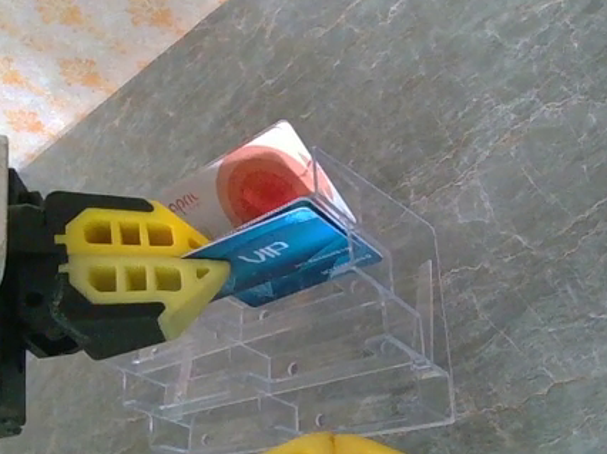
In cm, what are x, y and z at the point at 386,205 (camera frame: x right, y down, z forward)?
(4.9, -1.2, 32.5)

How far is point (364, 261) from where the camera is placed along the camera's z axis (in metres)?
0.259

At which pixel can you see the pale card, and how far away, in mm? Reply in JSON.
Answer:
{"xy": [265, 181], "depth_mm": 244}

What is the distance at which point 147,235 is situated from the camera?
22.5 cm

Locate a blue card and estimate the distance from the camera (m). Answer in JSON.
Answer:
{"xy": [291, 255], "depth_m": 0.244}

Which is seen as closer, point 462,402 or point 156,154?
point 462,402

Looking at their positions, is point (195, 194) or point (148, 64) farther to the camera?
point (148, 64)

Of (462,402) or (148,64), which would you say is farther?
(148,64)

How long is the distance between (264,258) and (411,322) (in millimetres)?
90

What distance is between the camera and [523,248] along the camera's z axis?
10.16 inches

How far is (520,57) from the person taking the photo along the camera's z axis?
29.8cm

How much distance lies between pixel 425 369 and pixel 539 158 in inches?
4.66

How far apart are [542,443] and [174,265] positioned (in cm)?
16.7

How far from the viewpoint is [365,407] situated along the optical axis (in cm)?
28.6

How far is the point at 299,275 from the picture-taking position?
0.262 metres

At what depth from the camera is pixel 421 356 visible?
0.892ft

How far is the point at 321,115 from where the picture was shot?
398mm

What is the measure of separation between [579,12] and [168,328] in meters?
0.255

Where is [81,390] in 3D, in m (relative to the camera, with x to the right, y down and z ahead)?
(-0.194, 0.144, 0.492)
